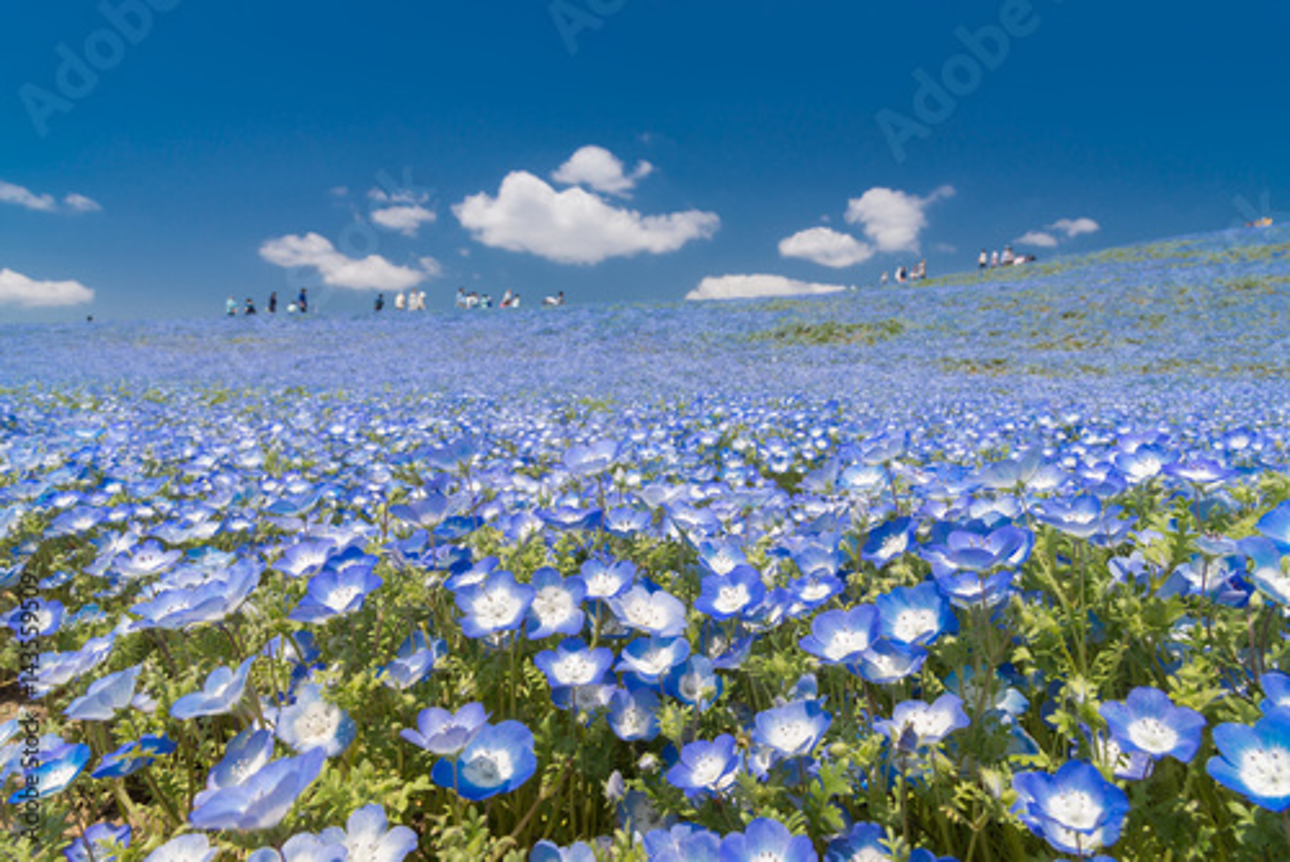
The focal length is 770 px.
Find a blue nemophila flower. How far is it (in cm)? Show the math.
Pixel: (259, 796)
Edges: (192, 824), (326, 760)
Size in pixels = √((326 - 192)² + (824 - 760)²) = 148 px
Physical size ≈ 2.9 cm
Distance = focal length × physical size / size in pixels = 770 × 2.9 / 148 = 15.1 cm
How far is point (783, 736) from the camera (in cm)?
19.8
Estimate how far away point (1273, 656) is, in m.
0.21
